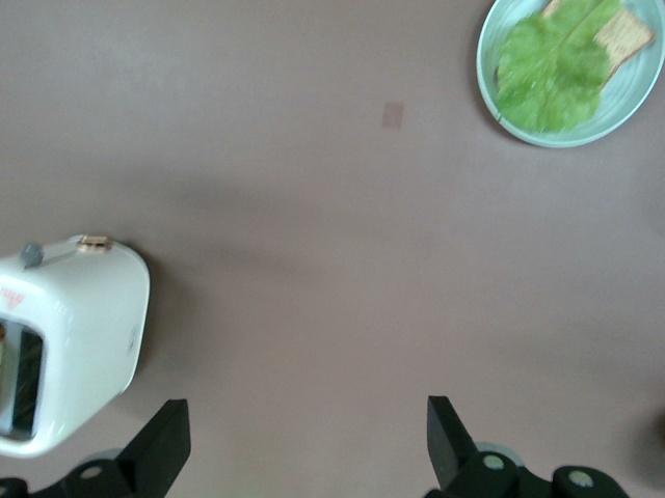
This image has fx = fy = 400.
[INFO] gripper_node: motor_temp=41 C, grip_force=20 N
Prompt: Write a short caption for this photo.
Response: Lettuce on bread beside a white appliance

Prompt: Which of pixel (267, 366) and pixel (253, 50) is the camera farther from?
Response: Pixel (267, 366).

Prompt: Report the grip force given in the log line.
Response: 20 N

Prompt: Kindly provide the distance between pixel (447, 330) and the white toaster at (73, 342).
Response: Approximately 44.5 cm.

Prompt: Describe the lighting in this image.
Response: Soft and dim, with diffuse shadows

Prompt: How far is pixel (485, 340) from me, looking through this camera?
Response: Approximately 54.2 cm.

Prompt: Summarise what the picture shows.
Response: Two black gripper fingers reach over a pale greyish surface holding a white toaster-like appliance on the left and a pale blue-green plate with lettuce and bread at the top right.

